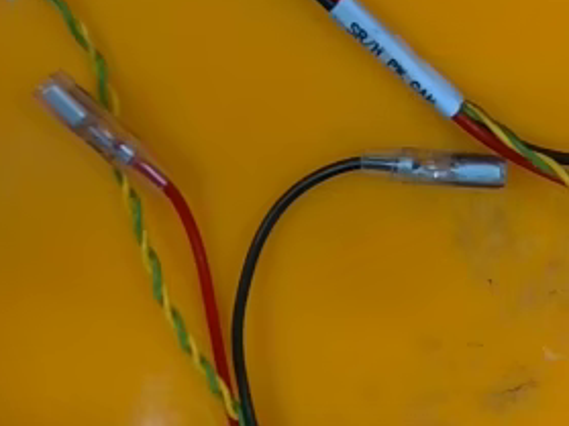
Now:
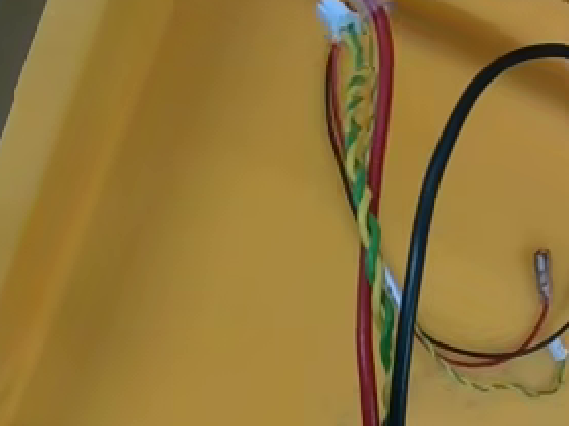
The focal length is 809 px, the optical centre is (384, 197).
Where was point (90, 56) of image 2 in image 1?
out of view
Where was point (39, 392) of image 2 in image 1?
out of view
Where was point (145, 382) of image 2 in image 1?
out of view
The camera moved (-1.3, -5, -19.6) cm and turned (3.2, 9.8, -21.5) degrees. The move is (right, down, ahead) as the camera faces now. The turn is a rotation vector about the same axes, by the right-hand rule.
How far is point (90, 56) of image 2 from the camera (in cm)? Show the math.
Match in image 1: out of view, so can't triangulate
Depth ≈ 23.7 cm
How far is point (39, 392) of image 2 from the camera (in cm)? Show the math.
Match in image 1: out of view, so can't triangulate
Depth ≈ 32.9 cm
